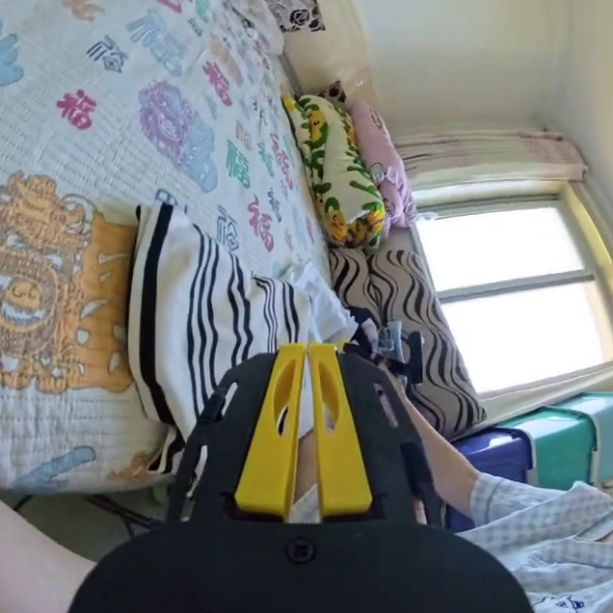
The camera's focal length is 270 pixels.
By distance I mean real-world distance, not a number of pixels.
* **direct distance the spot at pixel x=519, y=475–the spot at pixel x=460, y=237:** 189.7 centimeters
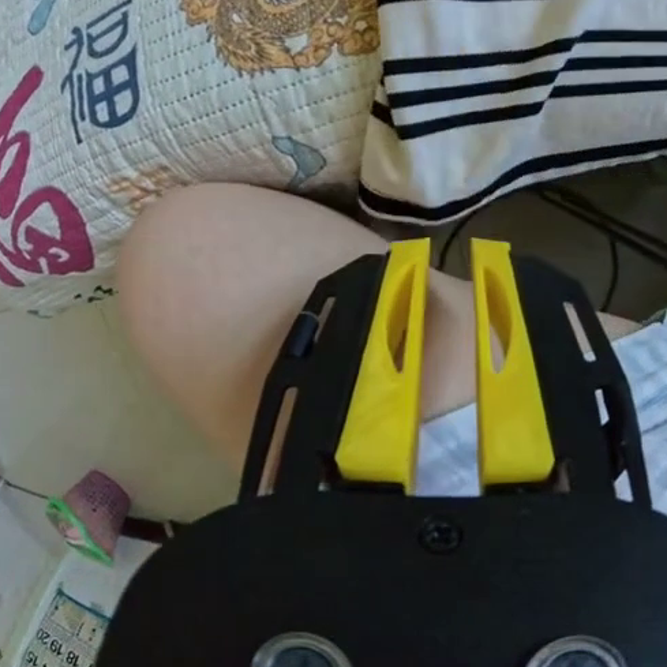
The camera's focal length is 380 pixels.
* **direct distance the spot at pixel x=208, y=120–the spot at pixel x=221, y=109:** 1.2 centimeters
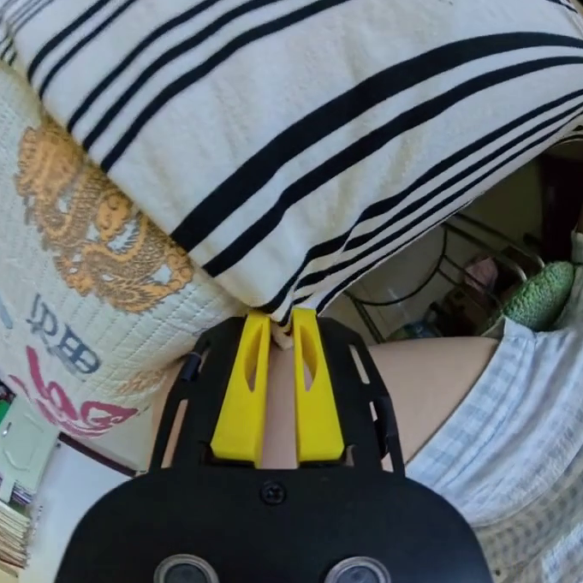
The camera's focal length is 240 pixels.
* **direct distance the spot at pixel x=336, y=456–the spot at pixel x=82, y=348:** 24.4 centimeters
